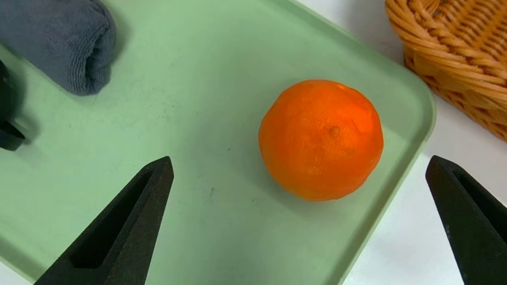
[INFO] required jaw opening for the orange at x=321, y=140 (centimeters): 6.7
[INFO] front-most of the orange at x=321, y=140, the rolled grey towel at x=45, y=35: orange
